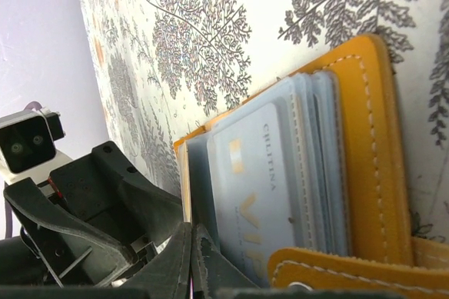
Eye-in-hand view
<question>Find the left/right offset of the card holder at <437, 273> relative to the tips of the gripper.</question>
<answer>Probably 0.043 metres right.</answer>
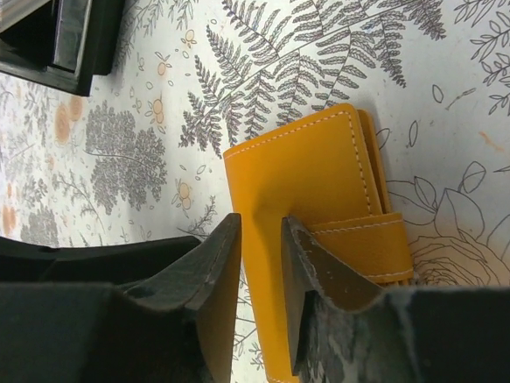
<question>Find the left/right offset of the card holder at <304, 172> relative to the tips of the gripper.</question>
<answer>Probably 0.017 metres right.</answer>
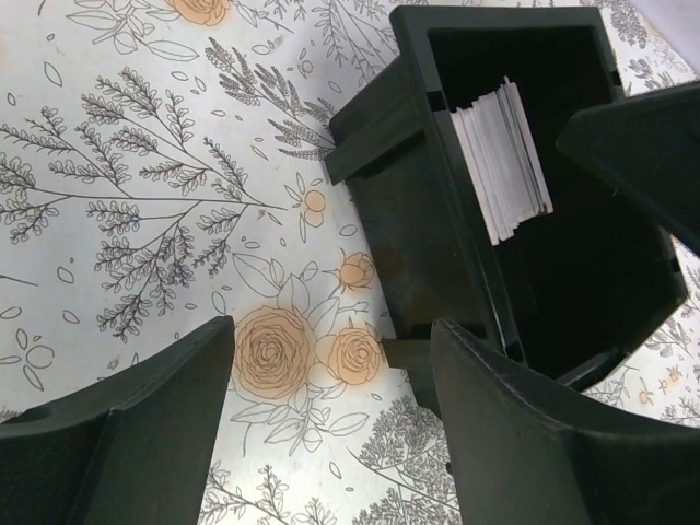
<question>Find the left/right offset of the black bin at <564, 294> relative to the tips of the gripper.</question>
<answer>Probably 0.125 metres right.</answer>
